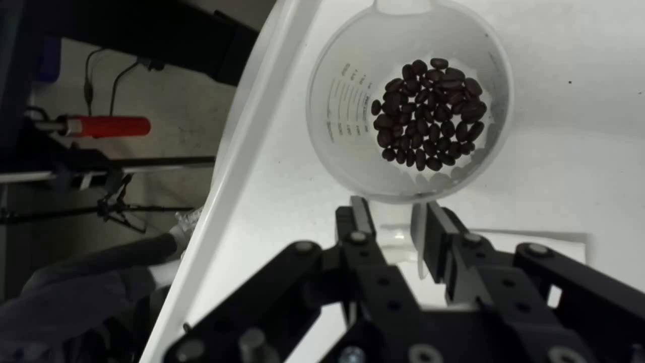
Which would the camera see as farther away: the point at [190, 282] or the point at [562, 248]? The point at [190, 282].
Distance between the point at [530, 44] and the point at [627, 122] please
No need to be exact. Approximately 7 cm.
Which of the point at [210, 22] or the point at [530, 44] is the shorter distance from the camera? The point at [530, 44].
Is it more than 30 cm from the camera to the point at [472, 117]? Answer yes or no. No.
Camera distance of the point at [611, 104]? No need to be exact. Approximately 23 cm.
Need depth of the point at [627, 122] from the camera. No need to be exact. Approximately 23 cm.
